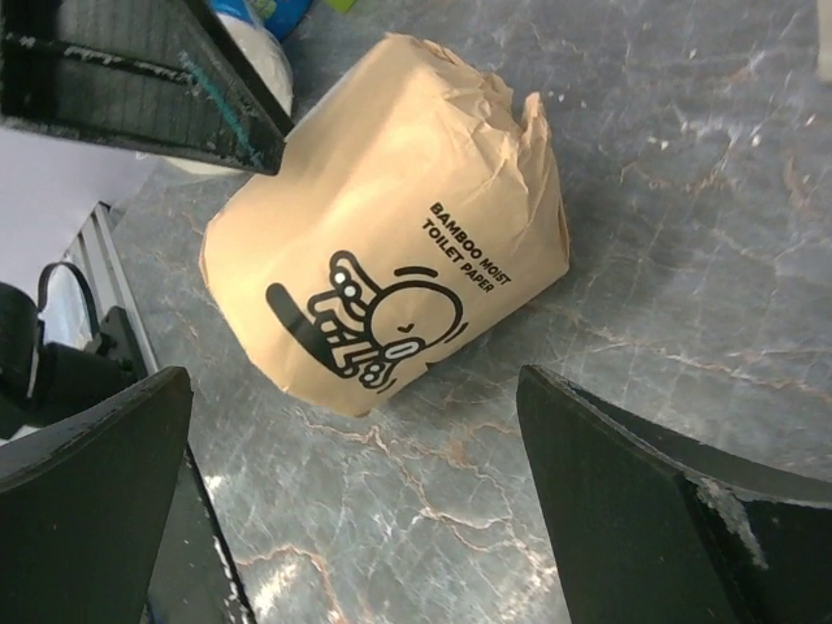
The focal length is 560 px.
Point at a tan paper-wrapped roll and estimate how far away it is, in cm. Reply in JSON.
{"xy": [378, 250], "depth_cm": 18.4}
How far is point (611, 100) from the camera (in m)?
0.248
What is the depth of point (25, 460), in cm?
8.3
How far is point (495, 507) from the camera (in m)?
0.218
